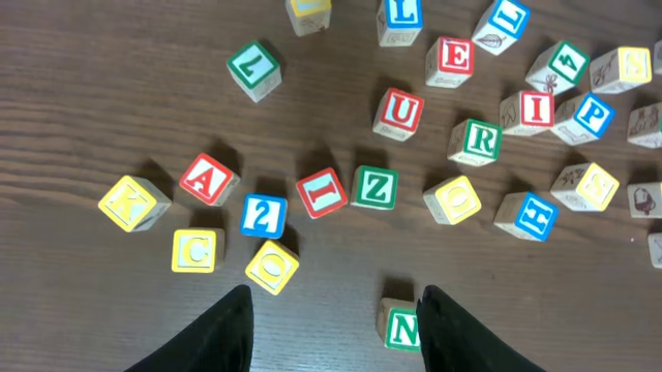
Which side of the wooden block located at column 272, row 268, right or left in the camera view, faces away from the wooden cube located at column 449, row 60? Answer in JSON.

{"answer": "left"}

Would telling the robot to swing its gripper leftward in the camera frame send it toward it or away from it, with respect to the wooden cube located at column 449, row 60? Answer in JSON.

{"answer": "away from it"}

